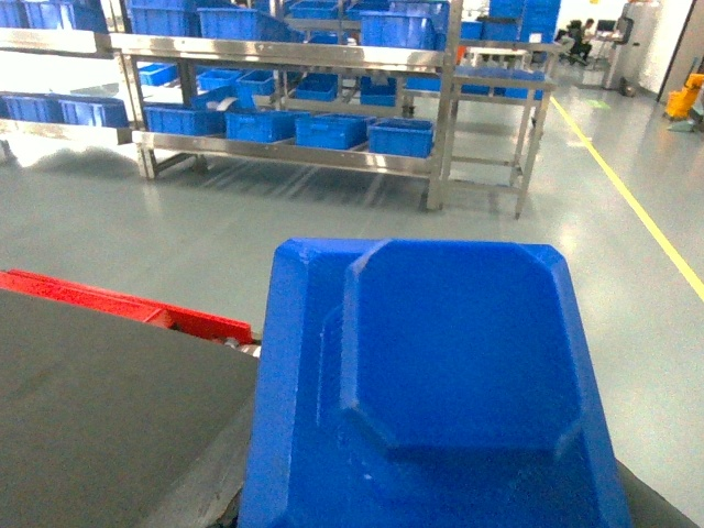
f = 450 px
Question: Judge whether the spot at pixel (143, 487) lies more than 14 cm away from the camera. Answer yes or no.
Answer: yes

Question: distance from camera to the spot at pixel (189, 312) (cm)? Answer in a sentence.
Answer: From where the picture was taken, the spot at pixel (189, 312) is about 46.7 cm away.

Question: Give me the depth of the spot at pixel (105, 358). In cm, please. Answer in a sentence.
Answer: Measured from the camera, the spot at pixel (105, 358) is 40.2 cm away.

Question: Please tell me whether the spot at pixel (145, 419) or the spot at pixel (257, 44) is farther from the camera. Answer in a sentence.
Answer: Ranking the spot at pixel (145, 419) and the spot at pixel (257, 44) by depth, the farther comes out as the spot at pixel (257, 44).

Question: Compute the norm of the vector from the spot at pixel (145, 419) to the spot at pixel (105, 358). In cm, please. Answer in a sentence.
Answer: The spot at pixel (145, 419) and the spot at pixel (105, 358) sit about 8.8 cm from each other.

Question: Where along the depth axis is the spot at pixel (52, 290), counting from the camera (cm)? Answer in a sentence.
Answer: The camera is separated from the spot at pixel (52, 290) by 51.9 cm.

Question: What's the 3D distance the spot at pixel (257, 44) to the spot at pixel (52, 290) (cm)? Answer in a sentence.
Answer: The real-world distance between the spot at pixel (257, 44) and the spot at pixel (52, 290) is approximately 222.3 cm.

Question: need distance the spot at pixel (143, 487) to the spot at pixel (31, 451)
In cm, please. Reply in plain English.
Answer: Straight-line distance, the spot at pixel (143, 487) to the spot at pixel (31, 451): 9.1 cm.

